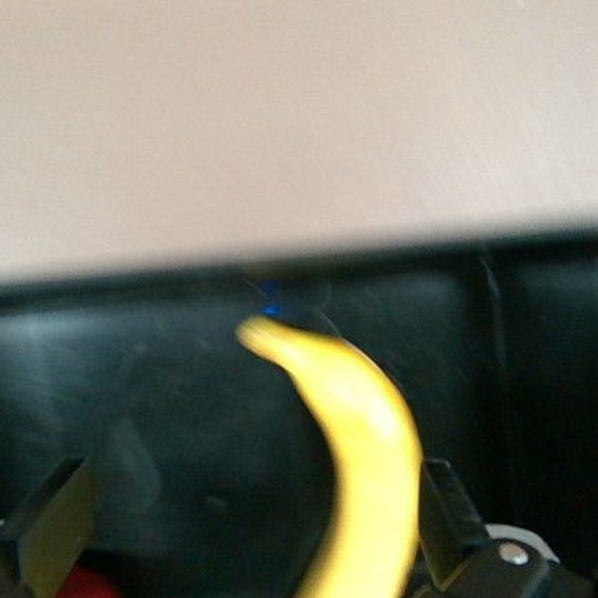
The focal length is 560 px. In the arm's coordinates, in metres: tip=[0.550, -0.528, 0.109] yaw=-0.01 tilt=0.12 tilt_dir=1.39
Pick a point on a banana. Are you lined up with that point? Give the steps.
Banana: at (358, 574)
Going straight down, the gripper lands at: (266, 414)
Offset right in the image ≈ 0.035 m
Offset up in the image ≈ -0.049 m
Image right, in the arm's axes = (cos(yaw), sin(yaw)) = (cos(-0.01), sin(-0.01)) = (1.000, -0.010)
Image up, in the arm's axes = (-sin(yaw), cos(yaw)) = (0.010, 1.000)
Move = offset right × image right + offset up × image up = 0.035 × (1.000, -0.010) + (-0.049) × (0.010, 1.000) = (0.035, -0.049) m
Target = tip + move = (0.550, -0.528) + (0.035, -0.049) = (0.585, -0.577) m
Length of the move = √(0.035² + (-0.049)²) = 0.060 m
Lined up (within 0.02 m)? 0.060 ≥ 0.02, so no
